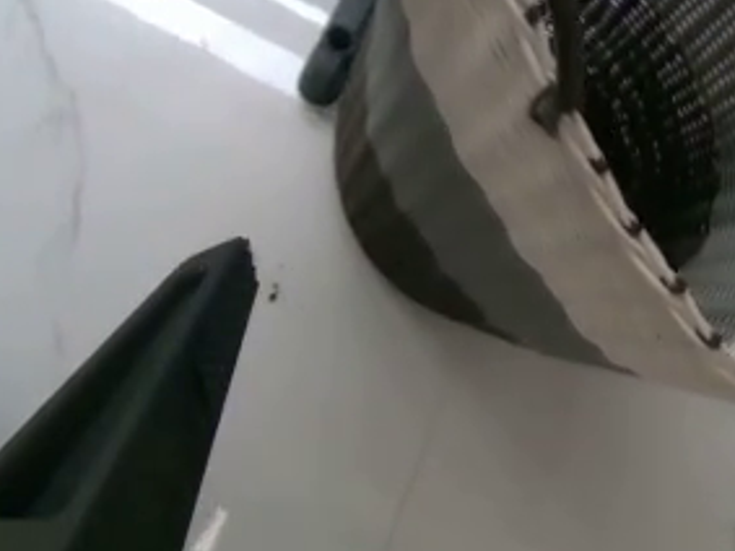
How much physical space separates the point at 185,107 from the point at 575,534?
0.56 m

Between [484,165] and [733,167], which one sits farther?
[733,167]

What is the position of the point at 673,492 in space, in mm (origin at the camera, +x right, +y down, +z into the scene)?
(329, 233, 864)

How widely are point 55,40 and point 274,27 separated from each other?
19.1cm

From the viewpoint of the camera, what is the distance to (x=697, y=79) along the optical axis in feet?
2.42

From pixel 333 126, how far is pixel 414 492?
364 mm

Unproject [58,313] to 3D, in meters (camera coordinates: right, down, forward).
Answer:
(-0.260, 0.032, 0.776)

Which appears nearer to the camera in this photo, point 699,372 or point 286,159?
point 699,372

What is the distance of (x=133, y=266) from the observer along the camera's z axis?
0.79 m

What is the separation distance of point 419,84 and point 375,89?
0.362 feet

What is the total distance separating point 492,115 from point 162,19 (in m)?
0.47

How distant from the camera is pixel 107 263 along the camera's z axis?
0.79 meters

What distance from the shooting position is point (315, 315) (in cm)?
81.6

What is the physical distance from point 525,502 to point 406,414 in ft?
0.50

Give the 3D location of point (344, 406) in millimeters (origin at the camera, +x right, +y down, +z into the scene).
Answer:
(-19, 124, 813)

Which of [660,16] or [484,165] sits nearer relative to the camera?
[484,165]

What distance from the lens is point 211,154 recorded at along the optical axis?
0.81 m

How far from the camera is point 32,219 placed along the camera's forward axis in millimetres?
780

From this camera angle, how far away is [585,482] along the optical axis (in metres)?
0.85

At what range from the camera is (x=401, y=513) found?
0.81 meters

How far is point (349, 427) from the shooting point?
0.81m
